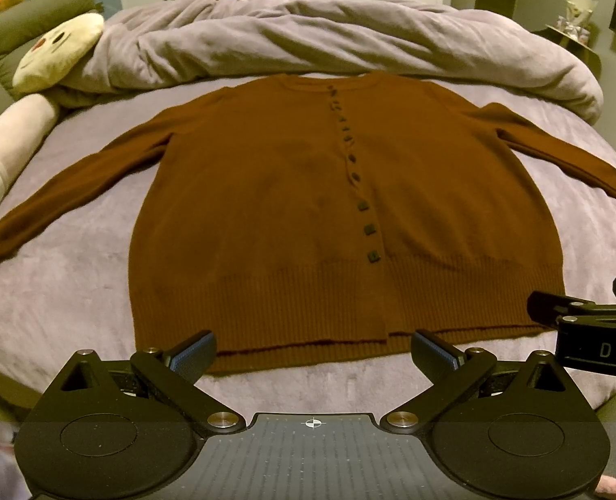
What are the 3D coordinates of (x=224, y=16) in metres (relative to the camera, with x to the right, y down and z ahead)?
(-0.247, -0.688, 0.677)

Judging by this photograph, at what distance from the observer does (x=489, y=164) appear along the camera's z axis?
13.22 inches

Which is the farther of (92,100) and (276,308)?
(92,100)

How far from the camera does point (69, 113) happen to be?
0.577 metres

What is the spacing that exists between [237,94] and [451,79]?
1.485 ft

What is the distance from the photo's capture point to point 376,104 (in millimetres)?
434

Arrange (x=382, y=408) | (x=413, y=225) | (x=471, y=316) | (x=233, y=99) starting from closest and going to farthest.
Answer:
(x=382, y=408) < (x=471, y=316) < (x=413, y=225) < (x=233, y=99)

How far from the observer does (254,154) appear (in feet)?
1.151

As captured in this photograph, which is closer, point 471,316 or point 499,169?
point 471,316

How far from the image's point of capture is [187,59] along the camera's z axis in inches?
20.75

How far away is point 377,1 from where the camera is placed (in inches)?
19.27

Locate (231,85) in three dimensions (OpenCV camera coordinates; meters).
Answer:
(-0.151, -0.325, 0.528)

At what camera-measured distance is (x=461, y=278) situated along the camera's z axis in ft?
0.794

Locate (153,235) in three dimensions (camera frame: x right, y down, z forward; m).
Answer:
(-0.156, -0.015, 0.281)

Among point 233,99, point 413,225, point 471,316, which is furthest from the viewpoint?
point 233,99

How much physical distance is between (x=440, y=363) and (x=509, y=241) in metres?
0.232

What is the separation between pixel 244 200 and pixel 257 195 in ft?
0.046

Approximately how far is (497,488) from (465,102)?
1.907 ft

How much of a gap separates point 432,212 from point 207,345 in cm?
24.6

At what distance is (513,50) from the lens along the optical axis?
0.466 meters

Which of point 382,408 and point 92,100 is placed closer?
point 382,408

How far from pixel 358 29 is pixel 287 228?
20.09 inches

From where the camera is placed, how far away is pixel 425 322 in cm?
22.5
